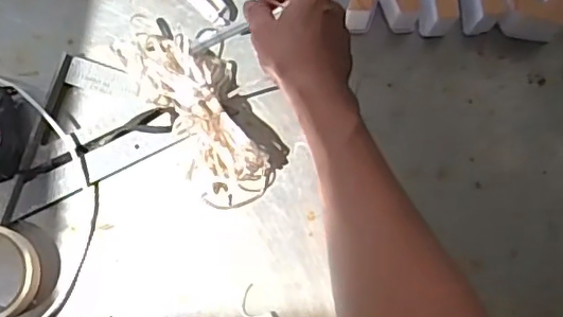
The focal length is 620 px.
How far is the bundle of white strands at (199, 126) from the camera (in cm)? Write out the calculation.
Edges: (154, 32), (254, 200)
Real span ≈ 18.6 cm
Span in pixels = √((254 − 154)² + (200 − 32)²) = 196 px
Depth = focal length × real span / span in pixels = 620 × 18.6 / 196 = 58.8 cm
